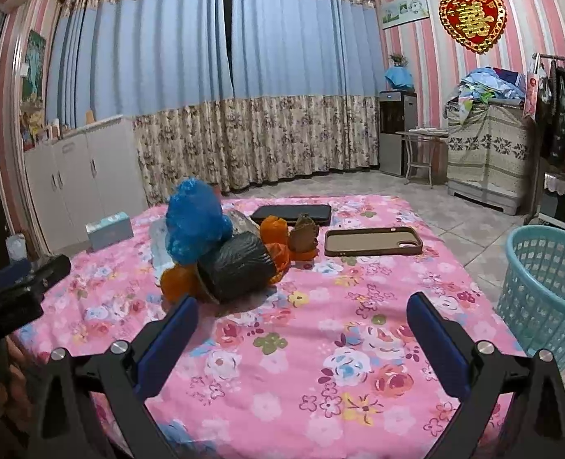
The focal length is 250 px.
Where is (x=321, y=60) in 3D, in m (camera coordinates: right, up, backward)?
(0.411, 1.895, -2.368)

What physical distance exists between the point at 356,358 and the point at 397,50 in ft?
11.347

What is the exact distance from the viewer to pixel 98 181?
1.475 metres

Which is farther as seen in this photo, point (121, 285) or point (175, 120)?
point (175, 120)

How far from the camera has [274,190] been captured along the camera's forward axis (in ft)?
8.202

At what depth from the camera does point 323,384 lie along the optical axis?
171 mm

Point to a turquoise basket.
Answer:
(559,300)

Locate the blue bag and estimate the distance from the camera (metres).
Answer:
(194, 226), 0.235 metres

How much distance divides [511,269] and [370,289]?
0.221 meters

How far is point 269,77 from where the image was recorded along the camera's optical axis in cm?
228.0

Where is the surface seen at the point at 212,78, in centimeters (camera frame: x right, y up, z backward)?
(-70.5, 144.0, -206.3)

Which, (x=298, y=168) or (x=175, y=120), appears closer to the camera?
(x=175, y=120)

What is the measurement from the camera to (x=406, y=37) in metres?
2.129

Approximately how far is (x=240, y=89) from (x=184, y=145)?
0.774m

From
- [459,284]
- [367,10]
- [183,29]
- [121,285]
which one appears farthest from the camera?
[367,10]

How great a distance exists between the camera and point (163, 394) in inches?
6.38

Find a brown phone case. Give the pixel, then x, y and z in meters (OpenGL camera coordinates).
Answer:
(372, 241), at (0.139, -0.019, -0.374)

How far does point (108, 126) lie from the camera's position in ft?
4.517

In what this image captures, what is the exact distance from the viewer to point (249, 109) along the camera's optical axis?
234.0 cm

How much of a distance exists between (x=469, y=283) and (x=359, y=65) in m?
3.128
